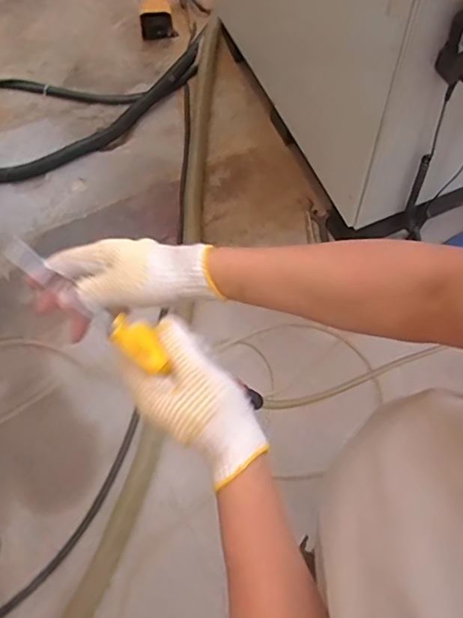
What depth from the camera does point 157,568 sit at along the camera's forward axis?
1457 mm

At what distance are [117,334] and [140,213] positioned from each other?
1489 mm

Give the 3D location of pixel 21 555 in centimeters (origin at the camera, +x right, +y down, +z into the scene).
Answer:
(-52.0, 60.7, 146.7)

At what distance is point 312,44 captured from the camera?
137.5 centimetres

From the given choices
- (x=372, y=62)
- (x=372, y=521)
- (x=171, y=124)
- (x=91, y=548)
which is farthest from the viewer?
(x=171, y=124)

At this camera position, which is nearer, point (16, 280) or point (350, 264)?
point (350, 264)

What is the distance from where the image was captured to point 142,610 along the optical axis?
1416 millimetres

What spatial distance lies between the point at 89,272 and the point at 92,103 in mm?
1745

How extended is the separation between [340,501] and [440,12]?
893 mm

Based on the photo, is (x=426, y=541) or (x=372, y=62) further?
(x=372, y=62)

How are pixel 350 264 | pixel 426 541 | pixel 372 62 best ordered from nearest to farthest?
pixel 426 541, pixel 350 264, pixel 372 62

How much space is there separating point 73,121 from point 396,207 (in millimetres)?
1303

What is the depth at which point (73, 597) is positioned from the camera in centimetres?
140.2

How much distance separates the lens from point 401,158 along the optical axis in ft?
4.431

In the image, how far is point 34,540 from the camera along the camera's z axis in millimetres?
1480

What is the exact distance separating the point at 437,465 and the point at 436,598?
0.295 ft

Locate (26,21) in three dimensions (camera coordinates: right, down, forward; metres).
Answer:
(-0.904, -1.289, 2.287)

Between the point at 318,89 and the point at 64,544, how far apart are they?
1407mm

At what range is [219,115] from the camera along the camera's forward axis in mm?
1915

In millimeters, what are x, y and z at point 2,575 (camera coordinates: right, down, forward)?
(-555, 644, 1447)

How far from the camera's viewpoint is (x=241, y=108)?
1.930 m

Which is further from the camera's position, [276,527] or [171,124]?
[171,124]

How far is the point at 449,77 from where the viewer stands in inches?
41.54
